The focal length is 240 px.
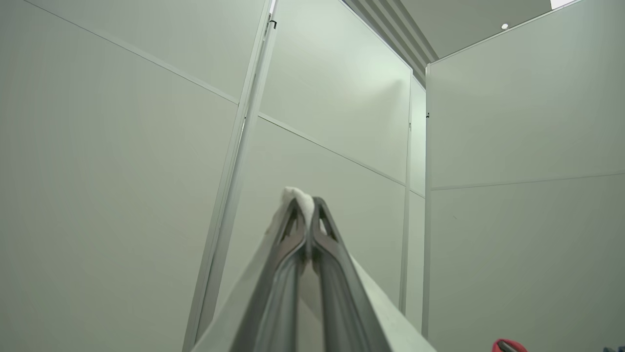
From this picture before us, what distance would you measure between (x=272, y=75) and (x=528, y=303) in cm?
104.8

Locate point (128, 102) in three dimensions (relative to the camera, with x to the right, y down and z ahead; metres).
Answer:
(-0.438, -0.200, 0.553)

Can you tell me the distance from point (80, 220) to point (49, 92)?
278mm

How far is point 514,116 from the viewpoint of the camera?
828mm

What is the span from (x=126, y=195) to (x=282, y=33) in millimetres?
655

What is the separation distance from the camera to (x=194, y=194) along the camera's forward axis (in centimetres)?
61.2

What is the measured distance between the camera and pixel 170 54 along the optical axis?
592 millimetres

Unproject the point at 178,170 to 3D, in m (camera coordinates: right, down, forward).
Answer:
(-0.344, -0.041, 0.609)

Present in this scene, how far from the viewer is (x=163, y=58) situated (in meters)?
0.584

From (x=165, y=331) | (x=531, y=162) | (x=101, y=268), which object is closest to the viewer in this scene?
(x=101, y=268)

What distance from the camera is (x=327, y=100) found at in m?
0.882

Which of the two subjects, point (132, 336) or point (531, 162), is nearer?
point (132, 336)

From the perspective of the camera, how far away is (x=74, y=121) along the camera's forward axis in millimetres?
497

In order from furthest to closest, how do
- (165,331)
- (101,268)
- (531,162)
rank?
(531,162) → (165,331) → (101,268)

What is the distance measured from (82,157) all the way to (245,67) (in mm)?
465

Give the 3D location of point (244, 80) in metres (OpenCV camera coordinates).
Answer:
(-0.201, -0.315, 0.707)

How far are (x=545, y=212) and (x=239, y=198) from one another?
92.1 cm

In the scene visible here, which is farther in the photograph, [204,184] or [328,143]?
[328,143]

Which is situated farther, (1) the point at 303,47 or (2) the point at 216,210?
(1) the point at 303,47

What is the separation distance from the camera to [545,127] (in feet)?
2.492

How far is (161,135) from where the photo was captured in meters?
0.590

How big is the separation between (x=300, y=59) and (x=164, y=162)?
54.1 cm

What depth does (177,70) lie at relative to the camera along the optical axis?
60.3cm
